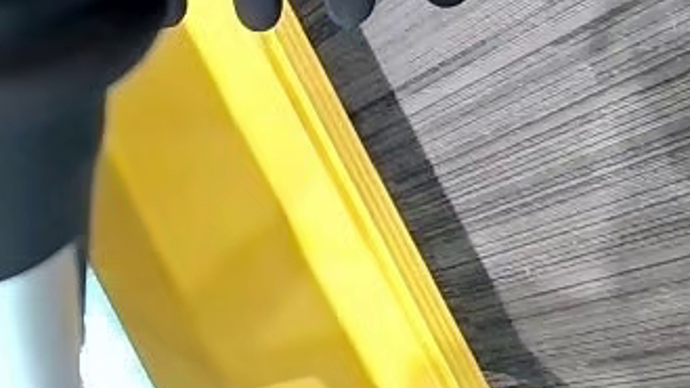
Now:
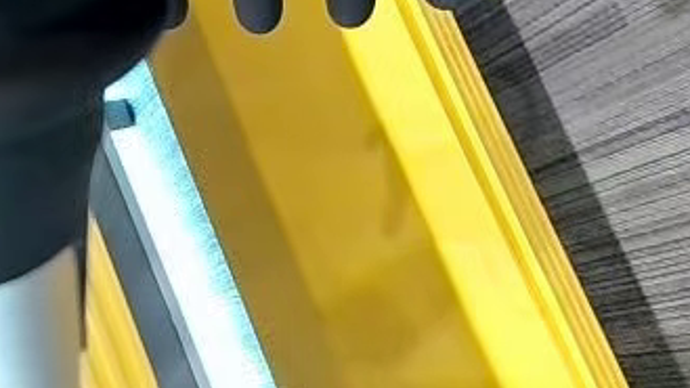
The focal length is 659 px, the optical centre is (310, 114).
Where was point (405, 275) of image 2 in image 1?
[240, 216]
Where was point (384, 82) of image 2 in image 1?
[206, 32]
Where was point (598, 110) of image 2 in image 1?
[409, 49]
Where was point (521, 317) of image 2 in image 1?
[341, 239]
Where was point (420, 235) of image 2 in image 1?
[250, 176]
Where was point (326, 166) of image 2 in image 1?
[158, 120]
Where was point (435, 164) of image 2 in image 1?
[257, 106]
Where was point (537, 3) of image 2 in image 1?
out of view
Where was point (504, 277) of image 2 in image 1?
[325, 204]
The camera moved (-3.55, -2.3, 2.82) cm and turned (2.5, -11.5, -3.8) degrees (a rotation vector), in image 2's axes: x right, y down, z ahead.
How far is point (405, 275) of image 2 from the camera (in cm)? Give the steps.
Match in image 1: (240, 216)
Lens distortion: small
Without the rotation = (240, 216) rotated by (-2.5, 11.5, 3.8) degrees = (365, 245)
Disparity in x = 365 - 405 = -40 px
Pixels from centre = 365 - 310 = 55 px
Depth = (focal length × move right - pixels from centre × move ahead) / disparity = (659 × (-3.55) - 55 × 2.82) / (-40) = (-2339.45 - 155.1) / (-40) = -2494.55 / (-40) = 62.4 cm
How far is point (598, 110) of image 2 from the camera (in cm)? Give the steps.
Match in image 1: (409, 49)
Lens distortion: small
Without the rotation = (409, 49) rotated by (-2.5, 11.5, 3.8) degrees = (553, 87)
Disparity in x = 553 - 598 = -45 px
Pixels from centre = 553 - 310 = 243 px
Depth = (focal length × move right - pixels from centre × move ahead) / disparity = (659 × (-3.55) - 243 × 2.82) / (-45) = (-2339.45 - 685.26) / (-45) = -3024.71 / (-45) = 67.2 cm
